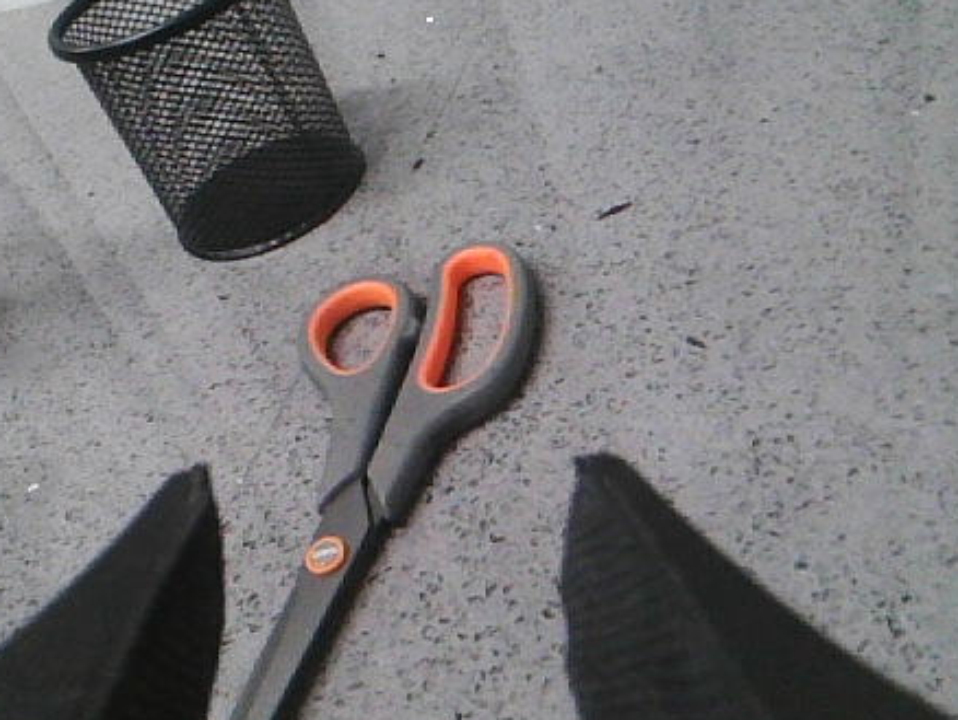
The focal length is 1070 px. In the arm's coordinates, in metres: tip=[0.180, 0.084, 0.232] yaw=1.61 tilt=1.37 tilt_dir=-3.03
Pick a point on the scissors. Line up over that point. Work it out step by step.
Scissors: at (414, 364)
Spot straight below the gripper: below the picture
Error right in the picture ~ -0.033 m
Error up in the picture ~ 0.163 m
Picture right, in the arm's axes = (cos(yaw), sin(yaw)) = (cos(1.61), sin(1.61)) = (-0.039, 0.999)
Picture up, in the arm's axes = (-sin(yaw), cos(yaw)) = (-0.999, -0.039)
Move = error right * picture right + error up * picture up = -0.033 * (-0.039, 0.999) + 0.163 * (-0.999, -0.039) = (-0.162, -0.039) m
New position = tip + move = (0.180, 0.084) + (-0.162, -0.039) = (0.018, 0.045) m
Length of the move = sqrt((-0.162)**2 + (-0.039)**2) = 0.167 m
Lined up already (within 0.02 m)? 0.167 >= 0.02, so no
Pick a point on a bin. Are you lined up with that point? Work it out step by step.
Bin: at (213, 101)
Spot straight below the gripper: below the picture
Error right in the picture ~ -0.084 m
Error up in the picture ~ 0.274 m
Picture right, in the arm's axes = (cos(yaw), sin(yaw)) = (cos(1.61), sin(1.61)) = (-0.039, 0.999)
Picture up, in the arm's axes = (-sin(yaw), cos(yaw)) = (-0.999, -0.039)
Move = error right * picture right + error up * picture up = -0.084 * (-0.039, 0.999) + 0.274 * (-0.999, -0.039) = (-0.270, -0.095) m
New position = tip + move = (0.180, 0.084) + (-0.270, -0.095) = (-0.090, -0.011) m
Length of the move = sqrt((-0.270)**2 + (-0.095)**2) = 0.286 m
Lined up (within 0.02 m)? 0.286 >= 0.02, so no
